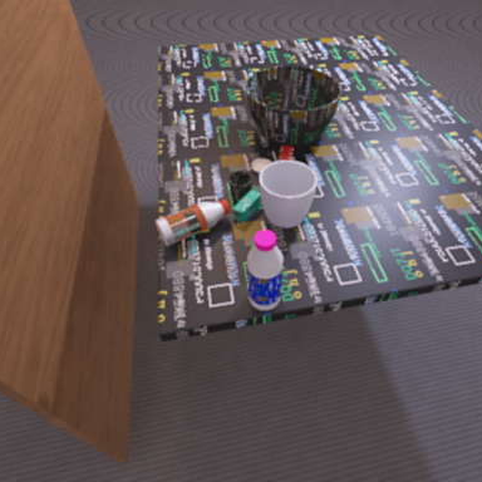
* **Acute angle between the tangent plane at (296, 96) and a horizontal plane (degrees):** 70°
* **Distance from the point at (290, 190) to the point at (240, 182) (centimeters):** 12.1 centimeters
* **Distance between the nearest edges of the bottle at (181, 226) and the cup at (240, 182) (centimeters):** 4.3 centimeters
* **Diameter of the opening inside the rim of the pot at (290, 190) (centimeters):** 10.5 centimeters
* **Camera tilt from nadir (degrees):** 41°
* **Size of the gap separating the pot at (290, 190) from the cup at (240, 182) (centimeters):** 4.2 centimeters
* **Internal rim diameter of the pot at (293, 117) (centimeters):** 23.3 centimeters
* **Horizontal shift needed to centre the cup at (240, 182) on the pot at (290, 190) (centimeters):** 11.8 centimeters
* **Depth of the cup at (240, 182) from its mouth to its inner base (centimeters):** 3.5 centimeters
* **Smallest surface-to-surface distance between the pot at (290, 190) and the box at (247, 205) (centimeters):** 1.1 centimeters
